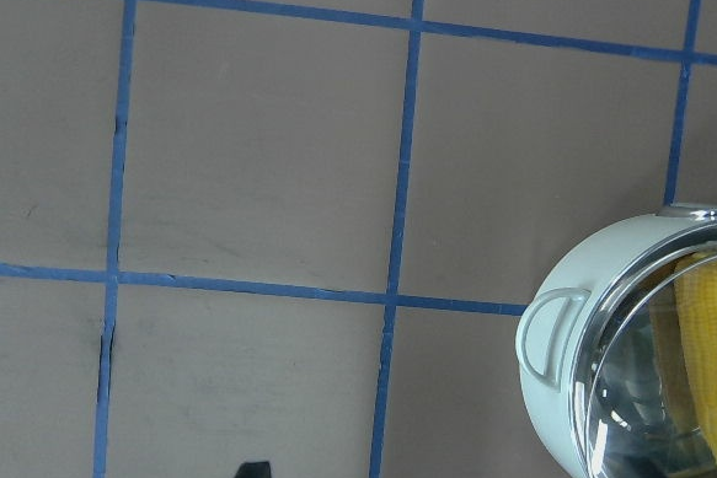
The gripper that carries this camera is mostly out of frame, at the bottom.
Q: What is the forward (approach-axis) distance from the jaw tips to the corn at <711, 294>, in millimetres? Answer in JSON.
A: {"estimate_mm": 269}
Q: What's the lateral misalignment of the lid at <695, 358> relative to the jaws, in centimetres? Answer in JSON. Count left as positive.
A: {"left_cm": -22.0}
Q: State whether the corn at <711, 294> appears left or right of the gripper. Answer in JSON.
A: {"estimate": "right"}
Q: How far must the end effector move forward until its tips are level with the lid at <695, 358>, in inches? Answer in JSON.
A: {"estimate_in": 11.0}
